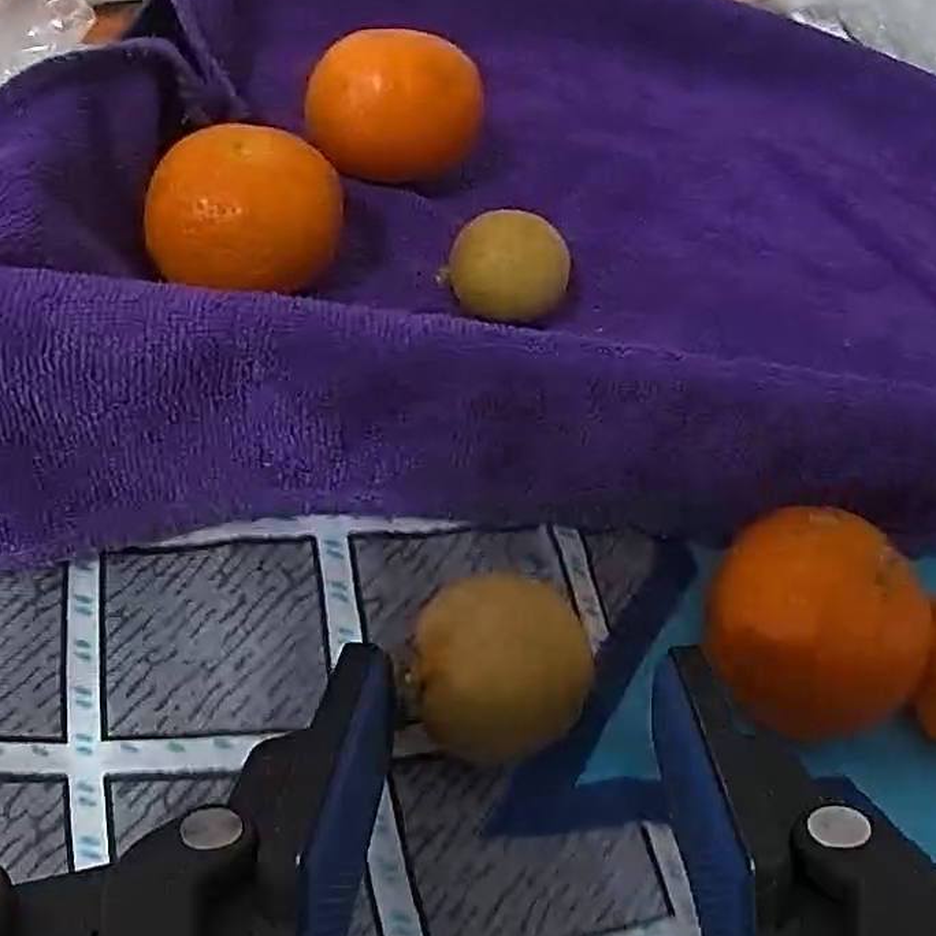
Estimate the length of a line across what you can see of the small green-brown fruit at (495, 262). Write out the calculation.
Actual span ≈ 2.5 cm
Endpoints: (451, 247), (569, 287)
Span in pixels = √((569 − 451)² + (287 − 247)²) = 125 px
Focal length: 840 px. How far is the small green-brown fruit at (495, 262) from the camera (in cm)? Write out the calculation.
Depth = focal length × actual span / span in pixels = 840 × 2.5 / 125 = 16.8 cm
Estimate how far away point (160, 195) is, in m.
0.142
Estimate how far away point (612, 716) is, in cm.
13.2
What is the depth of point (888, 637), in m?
0.124
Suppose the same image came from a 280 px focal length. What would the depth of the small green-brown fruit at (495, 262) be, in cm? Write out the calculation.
Depth = focal length × actual span / span in pixels = 280 × 2.5 / 125 = 5.6 cm
